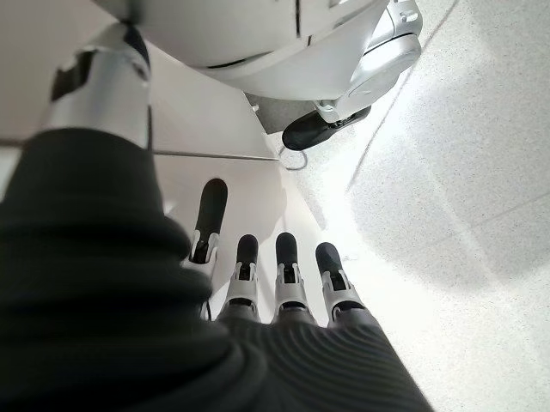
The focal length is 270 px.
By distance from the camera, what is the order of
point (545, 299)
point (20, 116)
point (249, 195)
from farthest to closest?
point (545, 299)
point (249, 195)
point (20, 116)

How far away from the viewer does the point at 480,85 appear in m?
0.483

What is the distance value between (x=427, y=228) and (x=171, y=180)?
54.0cm

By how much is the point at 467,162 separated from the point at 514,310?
0.287 m

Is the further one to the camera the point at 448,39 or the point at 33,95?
the point at 448,39

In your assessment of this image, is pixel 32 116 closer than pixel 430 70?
Yes

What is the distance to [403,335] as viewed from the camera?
565 mm

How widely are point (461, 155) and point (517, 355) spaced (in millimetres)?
391

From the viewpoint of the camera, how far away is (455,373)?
1.801 feet

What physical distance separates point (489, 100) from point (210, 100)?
496mm

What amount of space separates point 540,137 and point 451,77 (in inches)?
7.03

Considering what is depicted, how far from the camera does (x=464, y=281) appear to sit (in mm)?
524

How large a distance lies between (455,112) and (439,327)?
0.413m

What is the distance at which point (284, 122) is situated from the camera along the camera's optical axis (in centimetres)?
56.0

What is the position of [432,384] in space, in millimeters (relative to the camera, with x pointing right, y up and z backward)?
(357, -393, -563)

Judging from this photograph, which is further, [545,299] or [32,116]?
[545,299]

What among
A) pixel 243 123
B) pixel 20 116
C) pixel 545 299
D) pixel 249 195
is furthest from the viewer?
pixel 545 299

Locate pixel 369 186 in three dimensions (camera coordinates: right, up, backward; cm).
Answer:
(22.8, 0.8, -54.6)

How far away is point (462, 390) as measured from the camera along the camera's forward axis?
54.9 cm

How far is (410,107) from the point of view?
51.3 centimetres

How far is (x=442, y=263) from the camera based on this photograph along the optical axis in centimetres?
52.9

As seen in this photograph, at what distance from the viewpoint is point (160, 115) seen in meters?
0.183

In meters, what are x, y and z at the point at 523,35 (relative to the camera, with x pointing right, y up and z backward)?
(0.449, 0.262, -0.463)
